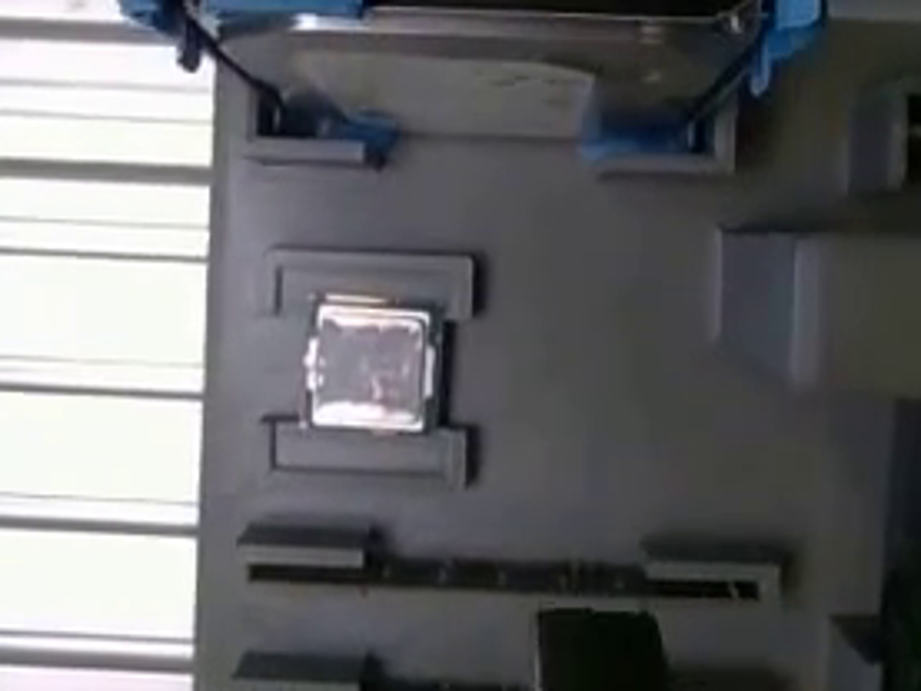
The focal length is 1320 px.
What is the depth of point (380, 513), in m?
0.364
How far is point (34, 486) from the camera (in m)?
0.373
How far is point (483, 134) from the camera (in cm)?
35.6
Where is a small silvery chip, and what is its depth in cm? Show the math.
Location: (374, 350)
Edge pixels: (306, 362), (435, 371)
Apparent size = √((435 − 306)² + (371 − 362)²) = 129 px
True size ≈ 3.5 cm
Depth = focal length × true size ÷ apparent size = 1320 × 3.5 ÷ 129 = 35.8 cm
